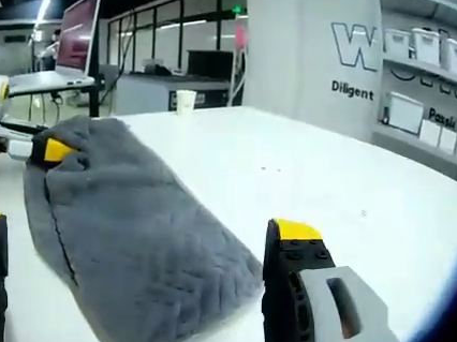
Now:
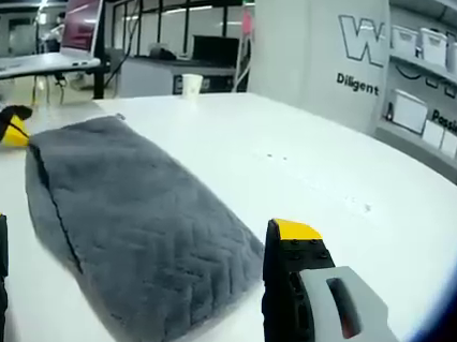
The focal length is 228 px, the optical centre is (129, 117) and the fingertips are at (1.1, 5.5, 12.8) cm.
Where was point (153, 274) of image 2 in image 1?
[145, 289]
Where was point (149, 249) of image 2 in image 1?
[142, 265]
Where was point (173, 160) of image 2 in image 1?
[173, 175]
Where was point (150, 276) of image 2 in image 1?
[142, 290]
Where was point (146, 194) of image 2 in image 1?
[143, 210]
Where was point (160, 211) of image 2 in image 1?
[155, 228]
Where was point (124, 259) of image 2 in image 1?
[118, 274]
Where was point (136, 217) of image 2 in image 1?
[131, 232]
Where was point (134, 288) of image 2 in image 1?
[126, 302]
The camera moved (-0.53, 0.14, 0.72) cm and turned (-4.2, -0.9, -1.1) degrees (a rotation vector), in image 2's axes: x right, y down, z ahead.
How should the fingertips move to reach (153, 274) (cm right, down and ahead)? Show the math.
In image 1: (145, 289)
Lens distortion: too large to triangulate
Depth by eye ~ 15.0 cm
Right of the camera ~ 2.0 cm
Down from the camera ~ 12.7 cm
Offset = (right, down, depth) - fingertips = (2.0, 12.7, 15.0) - (1.1, 5.5, 12.8) = (0.9, 7.2, 2.2) cm
Between the fingers? no
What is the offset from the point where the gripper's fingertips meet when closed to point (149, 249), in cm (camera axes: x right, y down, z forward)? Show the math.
In image 1: (142, 265)
Lens distortion: too large to triangulate
Depth by eye ~ 17.3 cm
Right of the camera ~ 1.7 cm
Down from the camera ~ 11.5 cm
Offset = (right, down, depth) - fingertips = (1.7, 11.5, 17.3) - (1.1, 5.5, 12.8) = (0.6, 6.0, 4.5) cm
Between the fingers? no
